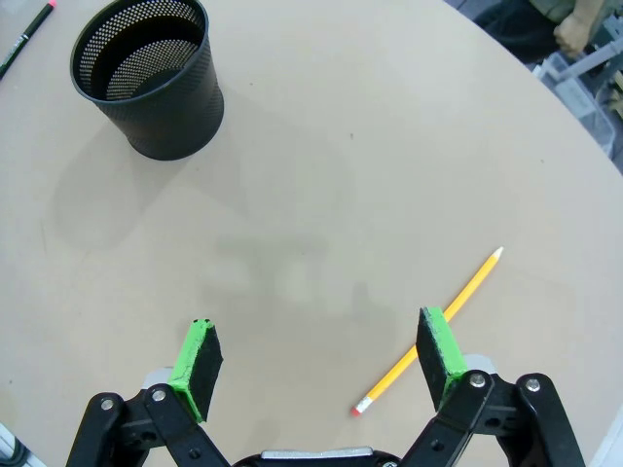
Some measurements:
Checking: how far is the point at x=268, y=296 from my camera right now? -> About 243 mm from the camera.
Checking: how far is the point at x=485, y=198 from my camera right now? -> About 273 mm from the camera.
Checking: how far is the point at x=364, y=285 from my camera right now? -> About 253 mm from the camera.
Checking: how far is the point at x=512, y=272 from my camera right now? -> About 271 mm from the camera.
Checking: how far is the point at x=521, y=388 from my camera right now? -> About 79 mm from the camera.
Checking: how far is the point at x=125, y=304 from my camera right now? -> About 228 mm from the camera.
